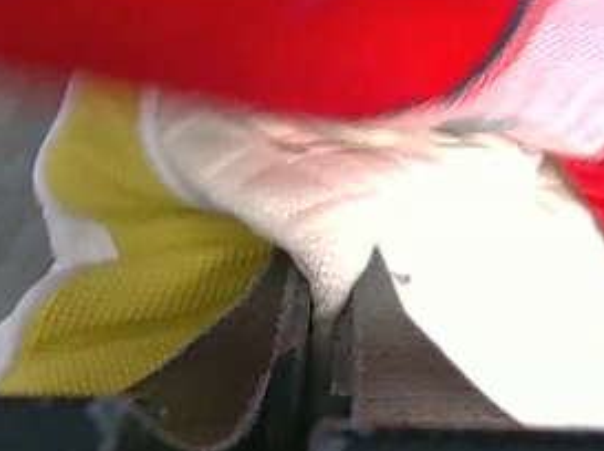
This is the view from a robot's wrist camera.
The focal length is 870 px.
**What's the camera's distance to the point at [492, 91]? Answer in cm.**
approx. 16.0 centimetres

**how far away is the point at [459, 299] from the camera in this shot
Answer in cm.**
approx. 18.0 centimetres

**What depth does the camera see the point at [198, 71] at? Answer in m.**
approx. 0.134 metres

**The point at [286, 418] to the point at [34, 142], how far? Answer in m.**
approx. 0.173 metres

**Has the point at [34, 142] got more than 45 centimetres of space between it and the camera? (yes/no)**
no

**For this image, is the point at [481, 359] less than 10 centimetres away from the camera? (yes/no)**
no

